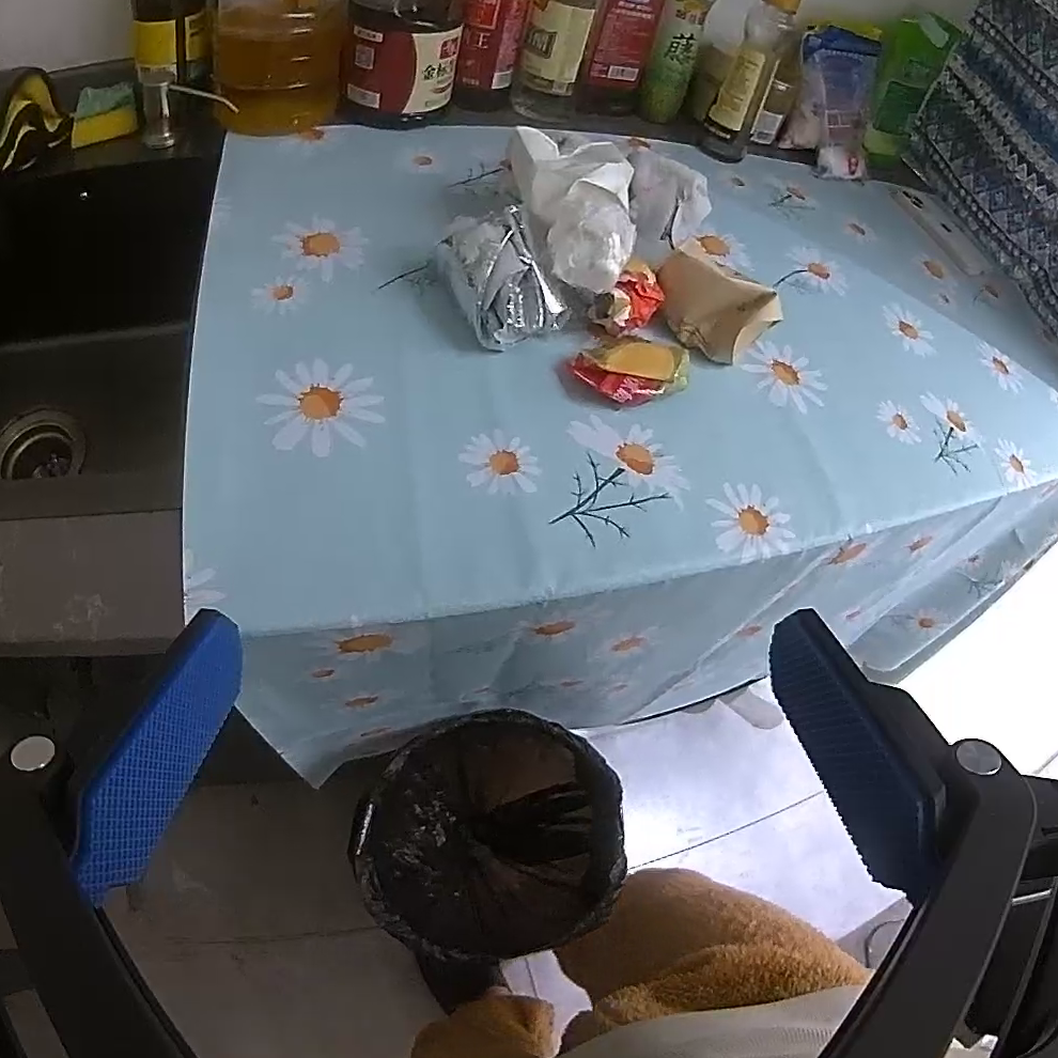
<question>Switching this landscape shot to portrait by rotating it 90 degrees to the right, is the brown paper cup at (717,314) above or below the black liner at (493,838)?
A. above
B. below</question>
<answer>B</answer>
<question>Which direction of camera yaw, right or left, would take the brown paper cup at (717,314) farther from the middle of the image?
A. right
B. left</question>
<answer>B</answer>
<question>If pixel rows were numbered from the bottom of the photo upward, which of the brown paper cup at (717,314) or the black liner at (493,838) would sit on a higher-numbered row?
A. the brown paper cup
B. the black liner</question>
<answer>A</answer>
